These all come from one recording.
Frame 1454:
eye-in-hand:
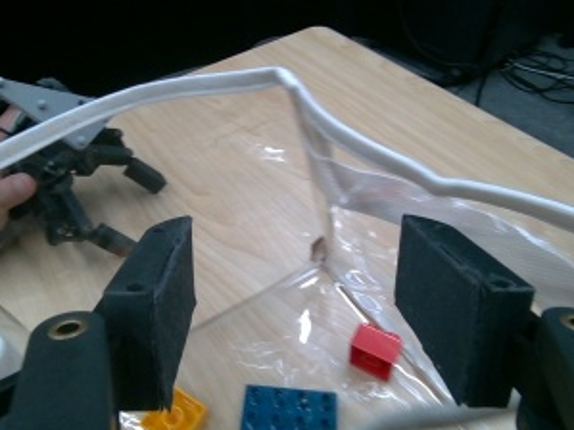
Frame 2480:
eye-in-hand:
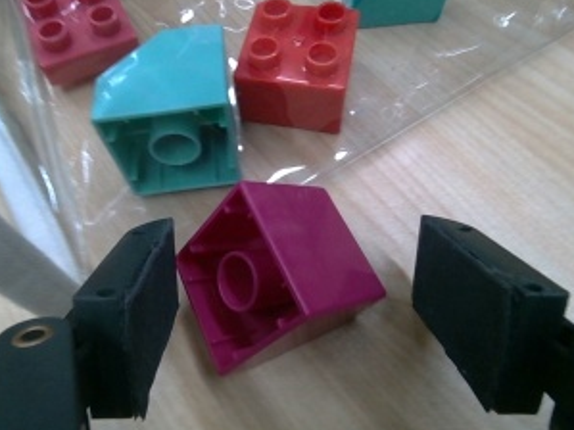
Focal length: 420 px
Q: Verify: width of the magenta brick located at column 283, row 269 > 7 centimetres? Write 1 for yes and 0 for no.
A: 0
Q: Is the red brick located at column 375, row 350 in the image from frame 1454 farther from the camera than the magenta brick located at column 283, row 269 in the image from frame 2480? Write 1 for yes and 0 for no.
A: 1
